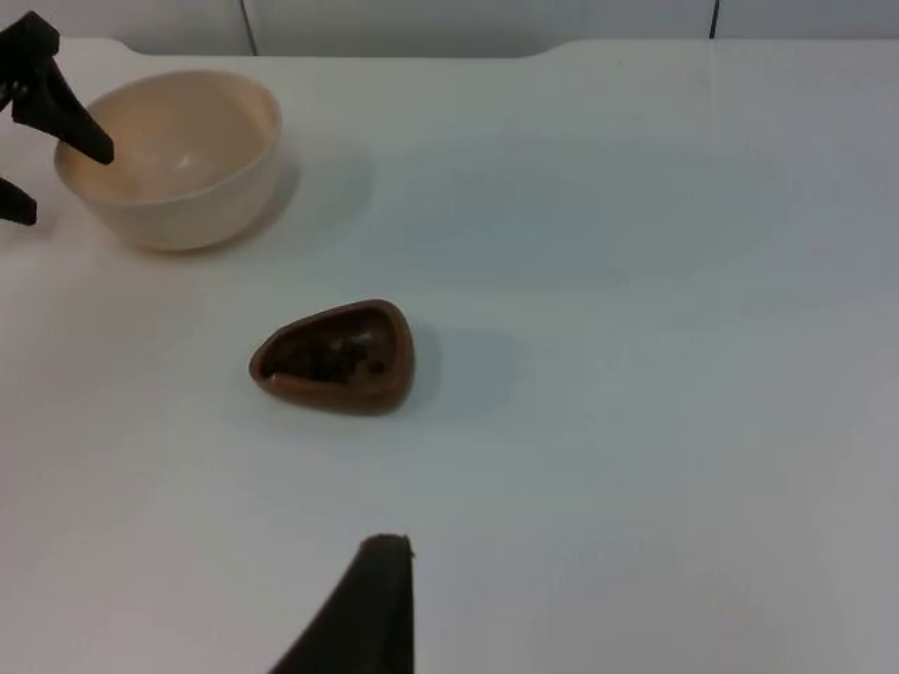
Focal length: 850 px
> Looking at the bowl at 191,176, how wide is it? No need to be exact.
Looks like 0.14 metres.
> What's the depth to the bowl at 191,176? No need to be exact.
The bowl at 191,176 sits about 0.63 metres away.
